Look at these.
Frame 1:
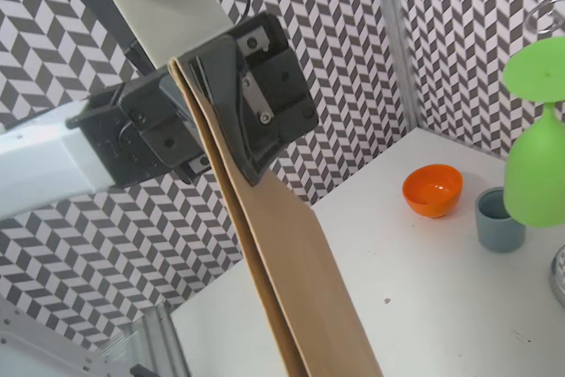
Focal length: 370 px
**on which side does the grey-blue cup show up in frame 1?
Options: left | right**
right

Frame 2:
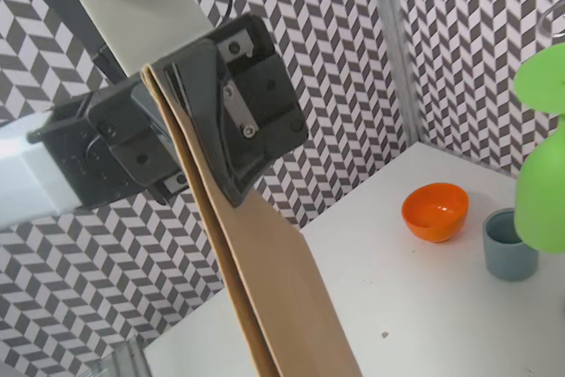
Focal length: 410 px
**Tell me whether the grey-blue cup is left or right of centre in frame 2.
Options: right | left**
right

